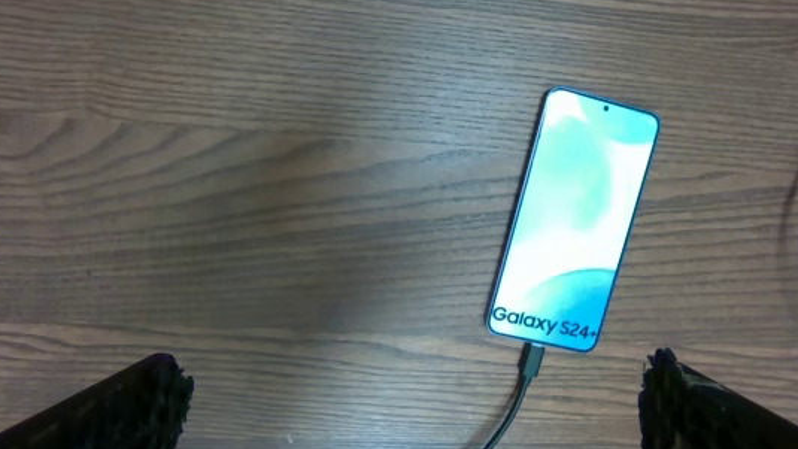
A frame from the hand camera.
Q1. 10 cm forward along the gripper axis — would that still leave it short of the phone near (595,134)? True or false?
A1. true

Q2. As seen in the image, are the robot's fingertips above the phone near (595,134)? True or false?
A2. false

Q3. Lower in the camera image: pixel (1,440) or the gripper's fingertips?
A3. pixel (1,440)

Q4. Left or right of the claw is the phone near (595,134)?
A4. right

